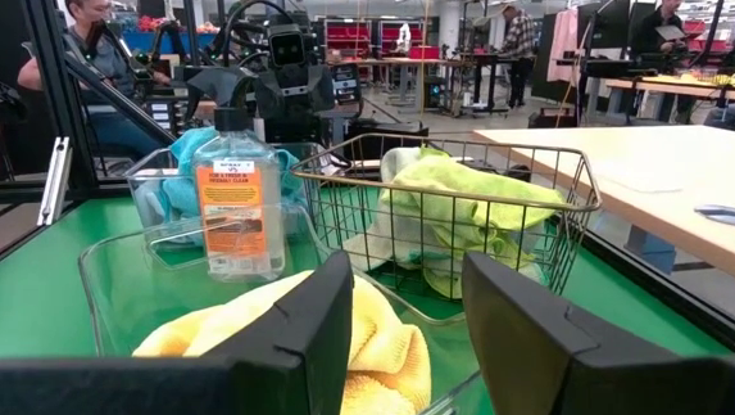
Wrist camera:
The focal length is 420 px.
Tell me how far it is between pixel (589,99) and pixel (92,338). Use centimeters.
484.3
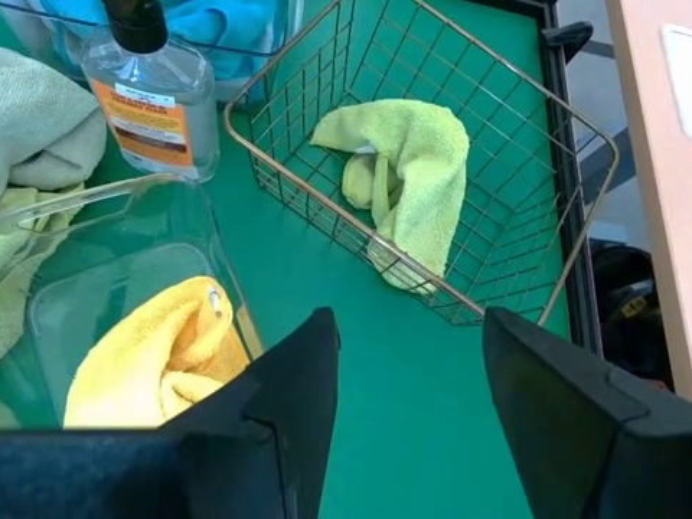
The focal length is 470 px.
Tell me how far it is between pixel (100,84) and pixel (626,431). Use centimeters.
36.5
